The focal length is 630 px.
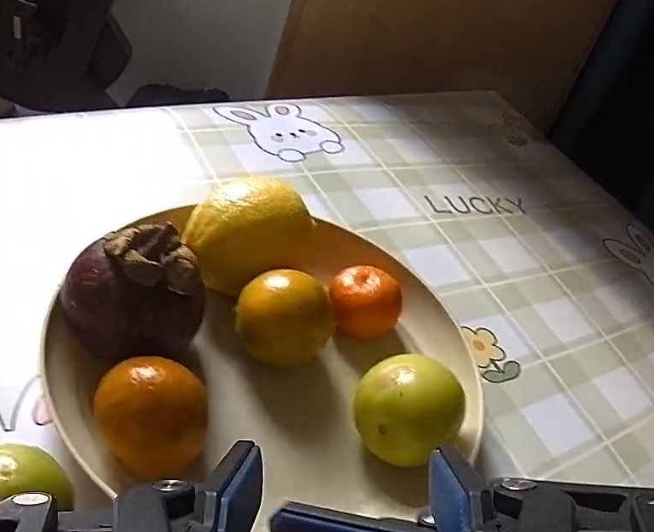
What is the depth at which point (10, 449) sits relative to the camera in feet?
0.60

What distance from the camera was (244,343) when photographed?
10.85 inches

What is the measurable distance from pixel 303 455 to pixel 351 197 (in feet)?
0.67

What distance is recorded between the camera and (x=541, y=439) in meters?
0.30

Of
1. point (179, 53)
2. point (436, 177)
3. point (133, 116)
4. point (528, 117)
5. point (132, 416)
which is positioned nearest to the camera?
point (132, 416)

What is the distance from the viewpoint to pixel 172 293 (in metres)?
0.24

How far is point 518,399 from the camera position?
12.75 inches

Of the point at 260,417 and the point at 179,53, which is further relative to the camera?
the point at 179,53

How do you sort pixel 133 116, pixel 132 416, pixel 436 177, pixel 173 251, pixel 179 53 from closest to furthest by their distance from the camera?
1. pixel 132 416
2. pixel 173 251
3. pixel 133 116
4. pixel 436 177
5. pixel 179 53

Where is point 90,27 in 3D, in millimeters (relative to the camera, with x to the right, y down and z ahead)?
(-371, -378, 905)

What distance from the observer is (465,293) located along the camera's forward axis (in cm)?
37.8

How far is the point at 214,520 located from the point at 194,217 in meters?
0.20

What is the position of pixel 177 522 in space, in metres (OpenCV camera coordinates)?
(-0.027, 0.045, 0.105)

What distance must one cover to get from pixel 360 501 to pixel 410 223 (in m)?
0.21

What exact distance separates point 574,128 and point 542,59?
0.286 ft

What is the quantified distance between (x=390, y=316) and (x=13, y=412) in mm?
179

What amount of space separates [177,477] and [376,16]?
512 millimetres

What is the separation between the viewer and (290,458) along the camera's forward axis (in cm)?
25.7

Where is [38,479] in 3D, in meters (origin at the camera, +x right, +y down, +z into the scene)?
(-0.093, 0.067, 0.180)

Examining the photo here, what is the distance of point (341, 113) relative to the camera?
1.682ft

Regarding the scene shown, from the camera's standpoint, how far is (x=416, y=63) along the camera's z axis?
643 mm

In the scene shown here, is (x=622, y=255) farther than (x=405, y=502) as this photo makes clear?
Yes
